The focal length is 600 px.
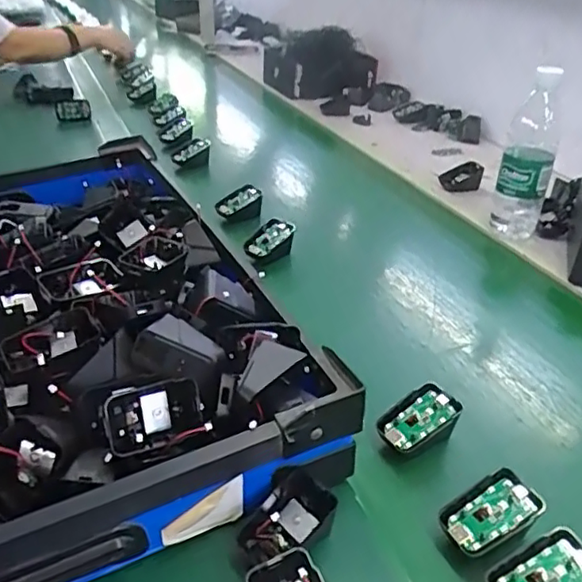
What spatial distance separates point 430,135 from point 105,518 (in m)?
1.154

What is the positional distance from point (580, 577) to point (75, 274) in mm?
454

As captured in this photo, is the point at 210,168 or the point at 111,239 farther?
the point at 210,168

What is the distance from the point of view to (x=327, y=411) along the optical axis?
0.419m

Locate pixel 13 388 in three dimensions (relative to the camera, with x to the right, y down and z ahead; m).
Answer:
(-0.218, 0.077, 0.470)

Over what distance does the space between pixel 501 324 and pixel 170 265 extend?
620 mm

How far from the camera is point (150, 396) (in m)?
0.427

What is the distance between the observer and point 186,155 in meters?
1.064

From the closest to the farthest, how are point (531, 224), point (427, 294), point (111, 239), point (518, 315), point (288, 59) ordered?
point (111, 239) → point (427, 294) → point (531, 224) → point (518, 315) → point (288, 59)

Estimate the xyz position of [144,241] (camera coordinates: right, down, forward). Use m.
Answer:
(-0.143, -0.048, 0.585)

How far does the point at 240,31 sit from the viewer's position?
99.21 inches

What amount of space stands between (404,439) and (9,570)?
301 millimetres

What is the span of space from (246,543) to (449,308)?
1.280ft

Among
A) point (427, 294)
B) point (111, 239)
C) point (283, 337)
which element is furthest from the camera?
point (427, 294)

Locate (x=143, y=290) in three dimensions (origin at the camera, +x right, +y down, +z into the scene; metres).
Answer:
(-0.134, 0.000, 0.543)

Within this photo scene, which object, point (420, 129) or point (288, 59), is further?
point (288, 59)

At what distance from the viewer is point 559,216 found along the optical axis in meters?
0.907

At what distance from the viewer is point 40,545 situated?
363 mm

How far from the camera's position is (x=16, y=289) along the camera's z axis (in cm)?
54.2

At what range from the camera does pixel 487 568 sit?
1.328ft

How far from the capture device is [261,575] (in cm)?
37.4

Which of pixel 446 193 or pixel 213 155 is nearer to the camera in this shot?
pixel 446 193

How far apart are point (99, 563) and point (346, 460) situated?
7.45 inches
